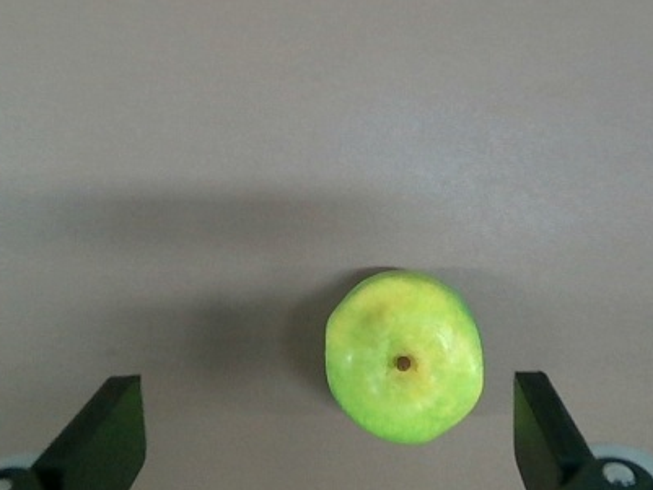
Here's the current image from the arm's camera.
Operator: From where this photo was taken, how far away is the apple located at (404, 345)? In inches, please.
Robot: 11.5 inches
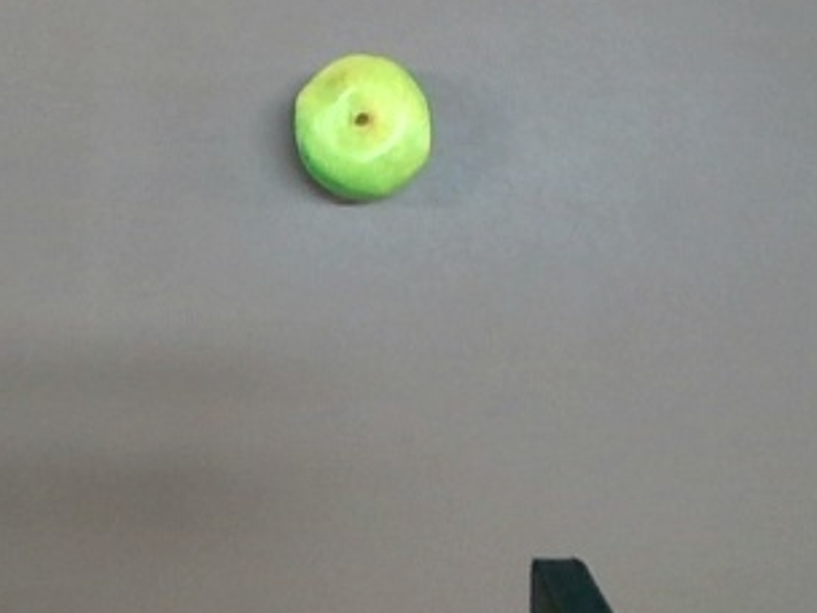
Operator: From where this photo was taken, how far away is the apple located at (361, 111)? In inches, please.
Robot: 22.6 inches
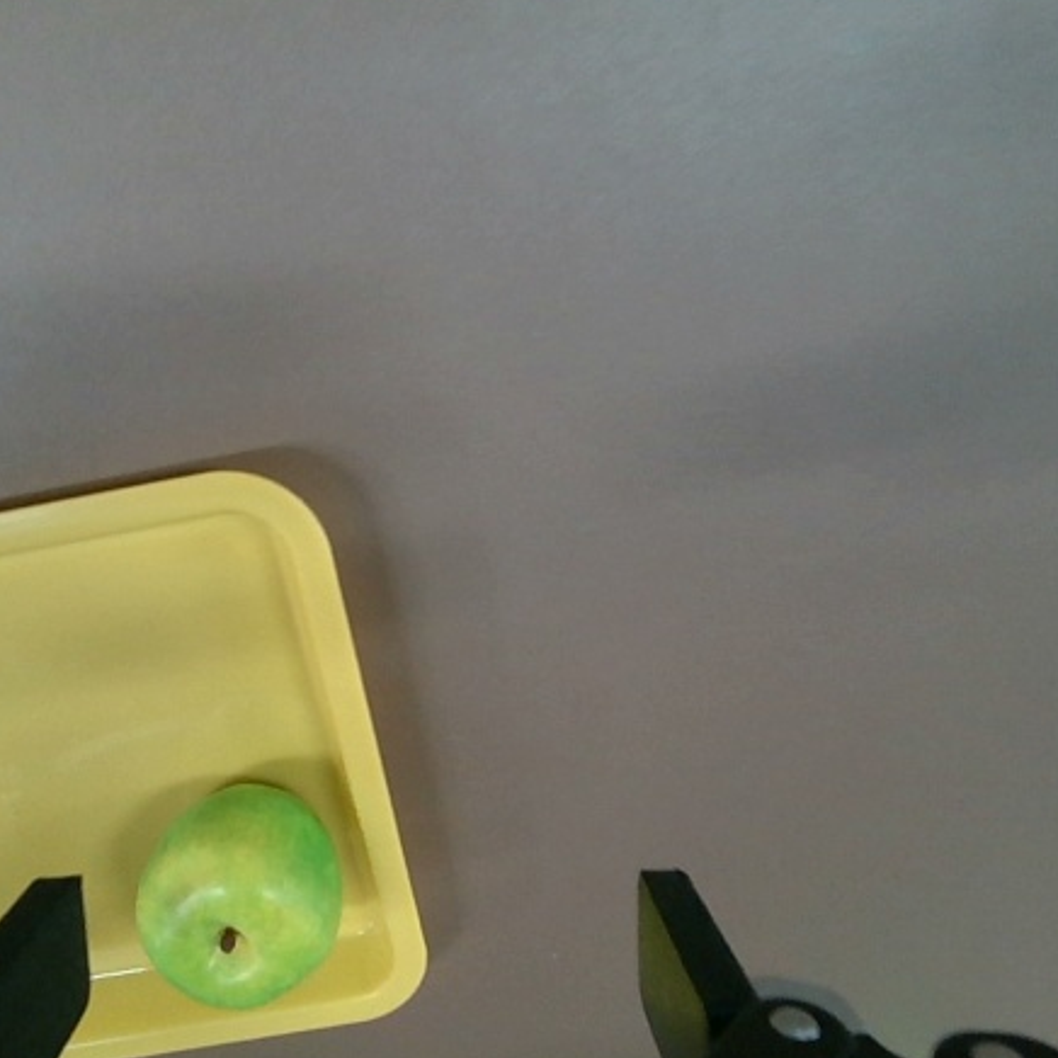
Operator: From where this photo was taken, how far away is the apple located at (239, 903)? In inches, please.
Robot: 13.5 inches
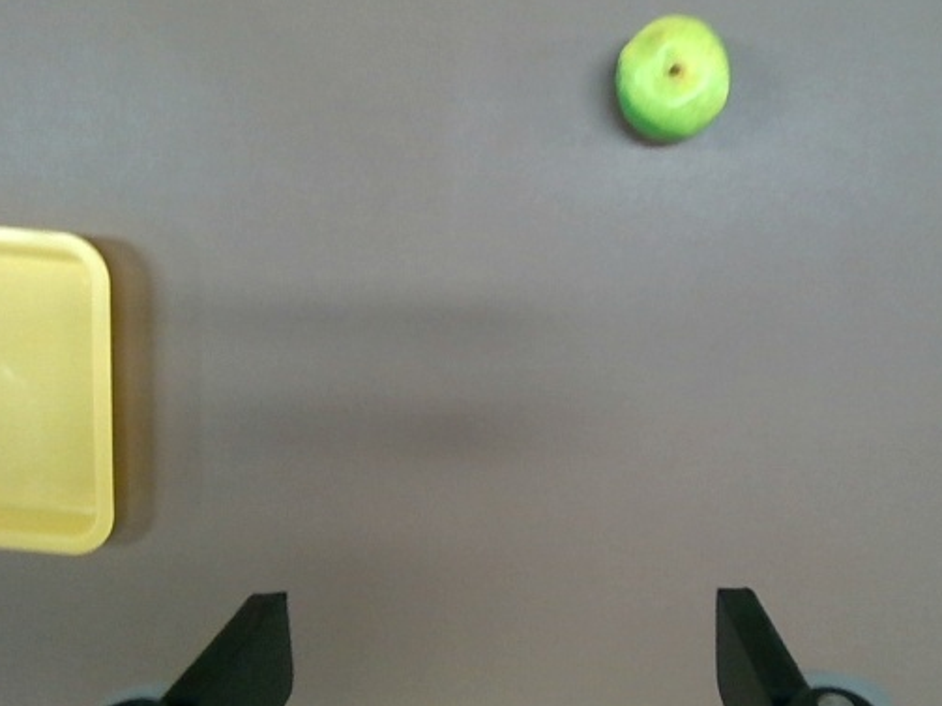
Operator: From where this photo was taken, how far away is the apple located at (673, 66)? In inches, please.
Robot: 19.1 inches
